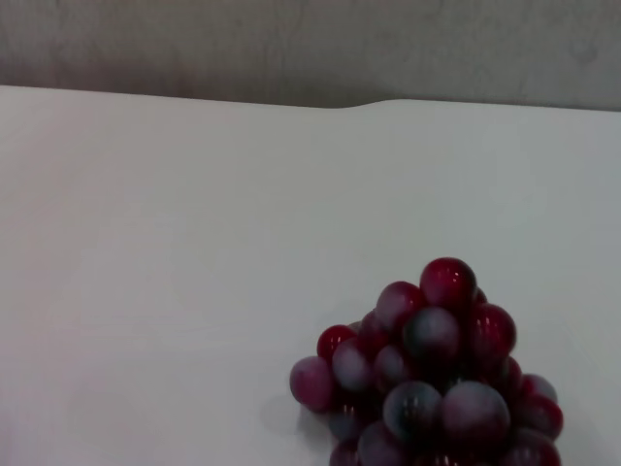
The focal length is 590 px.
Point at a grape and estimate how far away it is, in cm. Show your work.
Position in the image: (311, 383)
Endpoints: (291, 390), (332, 379)
Span in pixels = √((332 − 291)² + (390 − 379)²) = 42 px
Actual span ≈ 1.7 cm
Depth = focal length × actual span ÷ span in pixels = 590 × 1.7 ÷ 42 = 23.9 cm
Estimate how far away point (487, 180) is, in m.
0.383
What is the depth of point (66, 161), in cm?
40.6
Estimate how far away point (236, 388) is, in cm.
25.5
